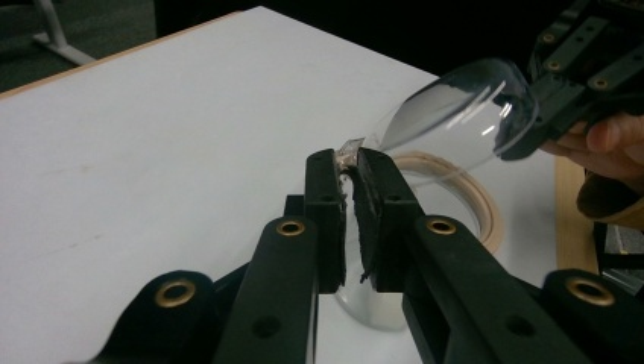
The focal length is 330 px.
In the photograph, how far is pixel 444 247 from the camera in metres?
0.067

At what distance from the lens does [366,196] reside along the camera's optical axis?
0.093 metres

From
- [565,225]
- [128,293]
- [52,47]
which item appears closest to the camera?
[128,293]

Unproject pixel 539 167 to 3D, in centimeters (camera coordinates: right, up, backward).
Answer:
(26.6, 1.8, -40.0)

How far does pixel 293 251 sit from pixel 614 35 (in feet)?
0.667

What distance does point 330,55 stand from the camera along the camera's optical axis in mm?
502

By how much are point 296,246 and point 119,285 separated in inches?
7.45

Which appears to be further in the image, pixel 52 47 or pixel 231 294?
pixel 52 47

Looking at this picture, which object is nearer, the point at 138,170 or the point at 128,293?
the point at 128,293

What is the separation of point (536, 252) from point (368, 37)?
1.547ft

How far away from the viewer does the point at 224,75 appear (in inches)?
15.81

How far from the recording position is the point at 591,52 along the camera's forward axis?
167 mm

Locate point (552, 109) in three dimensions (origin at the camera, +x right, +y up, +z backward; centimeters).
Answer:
(10.6, 3.3, -15.1)

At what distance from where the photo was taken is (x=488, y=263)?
0.063 metres

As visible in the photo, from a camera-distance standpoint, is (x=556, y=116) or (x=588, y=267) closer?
(x=556, y=116)

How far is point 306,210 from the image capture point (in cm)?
8.1

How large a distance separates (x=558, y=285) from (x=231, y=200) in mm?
240

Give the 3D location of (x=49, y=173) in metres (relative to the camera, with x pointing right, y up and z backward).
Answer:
(-0.210, 0.007, -0.251)

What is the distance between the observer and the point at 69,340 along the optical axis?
0.179m

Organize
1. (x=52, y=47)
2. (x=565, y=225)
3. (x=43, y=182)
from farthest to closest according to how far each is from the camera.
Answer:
1. (x=52, y=47)
2. (x=565, y=225)
3. (x=43, y=182)

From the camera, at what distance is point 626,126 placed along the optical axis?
6.53 inches

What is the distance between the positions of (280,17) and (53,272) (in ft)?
1.687
